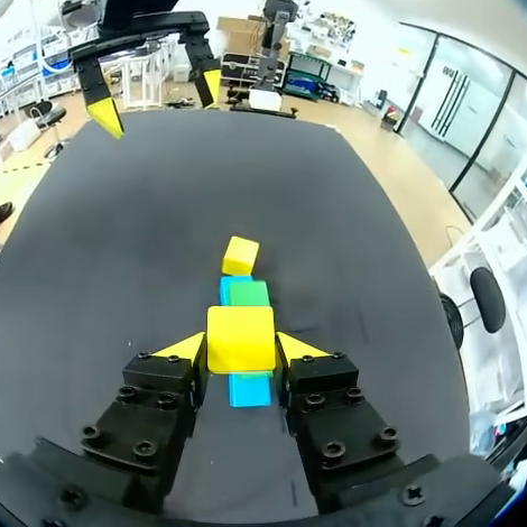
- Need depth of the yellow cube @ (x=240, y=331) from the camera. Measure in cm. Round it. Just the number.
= 10
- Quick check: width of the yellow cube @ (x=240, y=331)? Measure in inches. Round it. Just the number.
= 1
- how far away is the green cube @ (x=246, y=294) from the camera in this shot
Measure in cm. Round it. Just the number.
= 18
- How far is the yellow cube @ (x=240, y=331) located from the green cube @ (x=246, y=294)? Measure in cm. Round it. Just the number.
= 8
